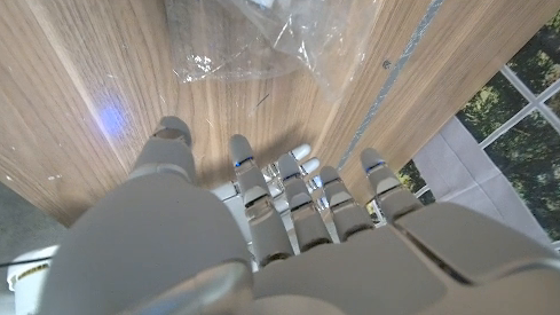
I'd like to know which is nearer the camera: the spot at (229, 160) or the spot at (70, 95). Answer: the spot at (70, 95)
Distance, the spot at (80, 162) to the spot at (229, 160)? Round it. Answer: 0.17 m
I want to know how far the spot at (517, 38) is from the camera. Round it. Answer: 0.41 m
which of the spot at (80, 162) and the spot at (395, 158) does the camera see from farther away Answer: the spot at (395, 158)
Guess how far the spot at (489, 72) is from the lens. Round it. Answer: 0.46 m
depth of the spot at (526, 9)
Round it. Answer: 0.36 m
